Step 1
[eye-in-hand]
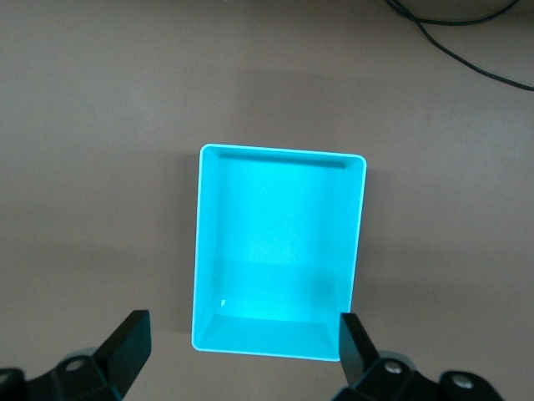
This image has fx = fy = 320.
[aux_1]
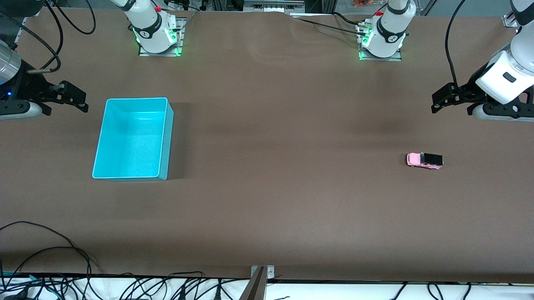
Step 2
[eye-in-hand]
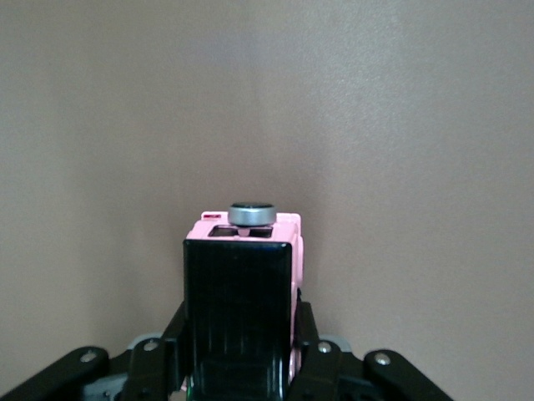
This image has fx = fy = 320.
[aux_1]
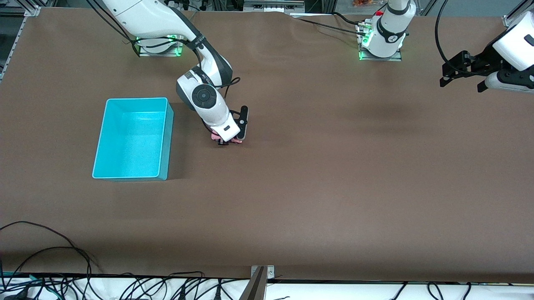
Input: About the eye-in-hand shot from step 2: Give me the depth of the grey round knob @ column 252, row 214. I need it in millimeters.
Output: 132
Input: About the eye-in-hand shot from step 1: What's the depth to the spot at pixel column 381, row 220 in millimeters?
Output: 577
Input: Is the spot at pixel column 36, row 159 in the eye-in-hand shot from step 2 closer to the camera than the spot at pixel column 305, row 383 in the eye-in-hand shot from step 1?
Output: yes
